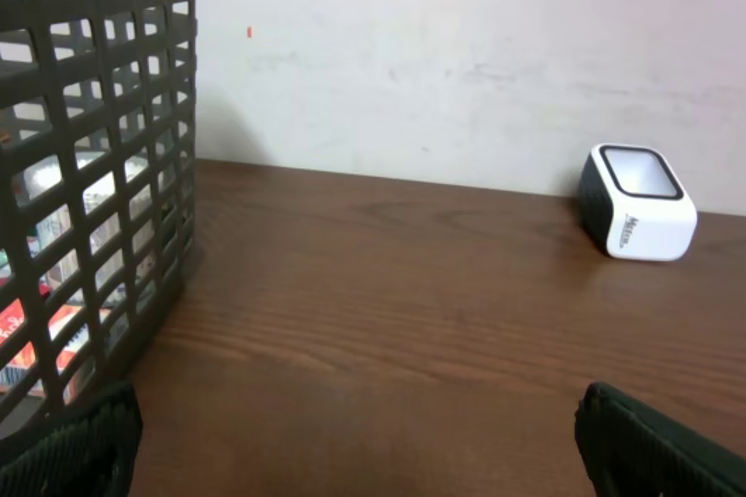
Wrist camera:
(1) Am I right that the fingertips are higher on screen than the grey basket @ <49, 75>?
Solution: No.
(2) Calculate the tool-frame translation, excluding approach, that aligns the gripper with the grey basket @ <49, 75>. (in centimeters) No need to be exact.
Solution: 12 centimeters to the left / 5 centimeters up.
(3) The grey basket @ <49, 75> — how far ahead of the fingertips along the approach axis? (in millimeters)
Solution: 111 millimeters.
